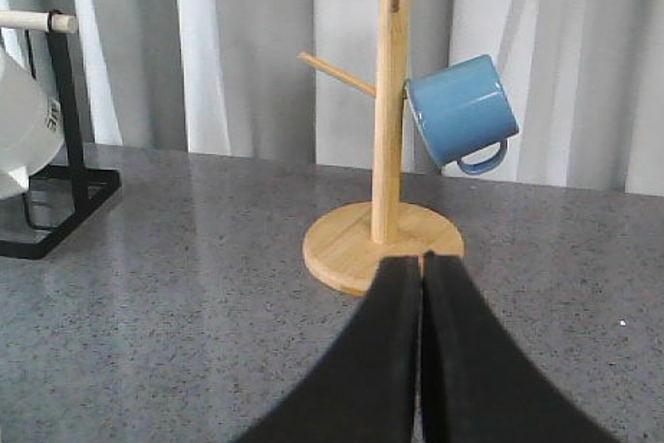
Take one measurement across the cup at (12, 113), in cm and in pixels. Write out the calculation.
Actual span ≈ 10.0 cm
Edges: (12, 58), (12, 194)
Span in pixels = 194 − 58 = 136 px
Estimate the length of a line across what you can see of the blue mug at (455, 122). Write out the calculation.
Actual span ≈ 6.8 cm
Edges: (421, 136), (508, 102)
Span in pixels = √((508 − 421)² + (136 − 102)²) = 93 px
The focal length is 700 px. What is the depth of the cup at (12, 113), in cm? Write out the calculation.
Depth = focal length × actual span / span in pixels = 700 × 10.0 / 136 = 51.5 cm
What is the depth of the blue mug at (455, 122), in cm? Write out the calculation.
Depth = focal length × actual span / span in pixels = 700 × 6.8 / 93 = 51.2 cm
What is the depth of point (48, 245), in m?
0.557
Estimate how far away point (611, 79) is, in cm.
67.2
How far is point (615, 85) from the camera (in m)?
0.674
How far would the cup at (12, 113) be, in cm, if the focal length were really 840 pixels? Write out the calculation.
Depth = focal length × actual span / span in pixels = 840 × 10.0 / 136 = 61.8 cm
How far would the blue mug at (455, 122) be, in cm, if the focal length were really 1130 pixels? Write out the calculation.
Depth = focal length × actual span / span in pixels = 1130 × 6.8 / 93 = 82.6 cm
